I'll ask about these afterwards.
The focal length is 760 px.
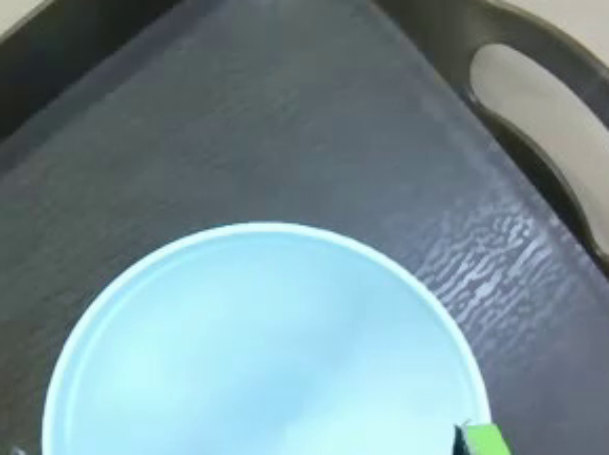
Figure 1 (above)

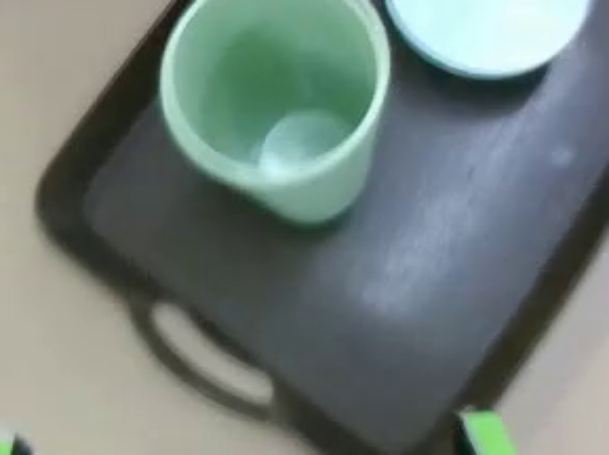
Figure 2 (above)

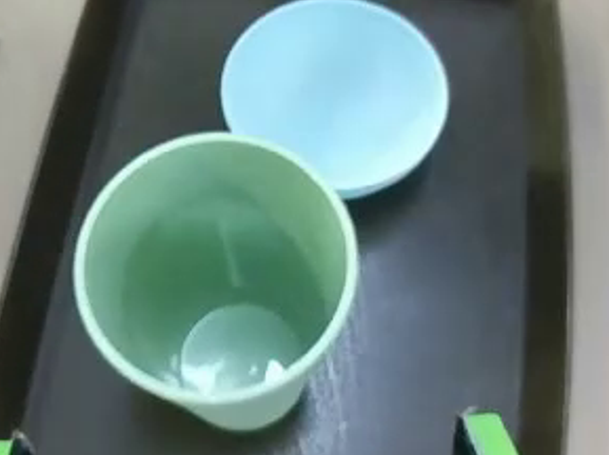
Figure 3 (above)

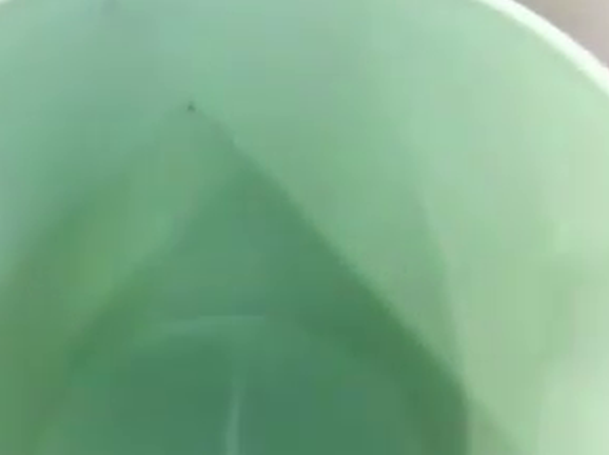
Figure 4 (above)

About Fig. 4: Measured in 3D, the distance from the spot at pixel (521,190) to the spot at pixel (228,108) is 51 mm.
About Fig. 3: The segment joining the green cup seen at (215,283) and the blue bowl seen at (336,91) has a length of 114 mm.
